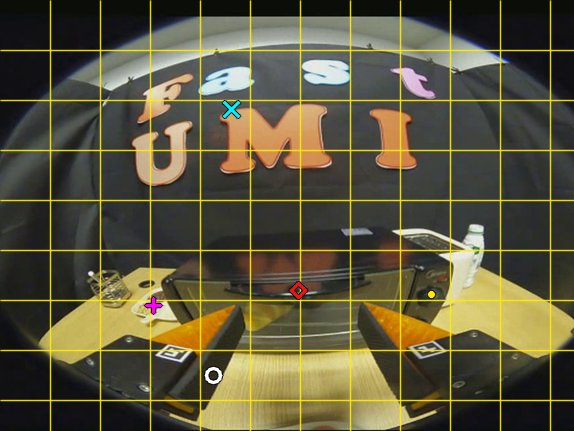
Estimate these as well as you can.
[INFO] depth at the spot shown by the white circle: 75 millimeters
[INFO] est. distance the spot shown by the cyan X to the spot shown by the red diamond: 846 millimeters
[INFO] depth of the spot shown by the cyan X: 785 millimeters
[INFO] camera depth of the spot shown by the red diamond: 223 millimeters
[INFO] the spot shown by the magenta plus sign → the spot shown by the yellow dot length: 603 millimeters
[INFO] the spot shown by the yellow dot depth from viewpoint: 217 millimeters
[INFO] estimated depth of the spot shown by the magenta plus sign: 453 millimeters
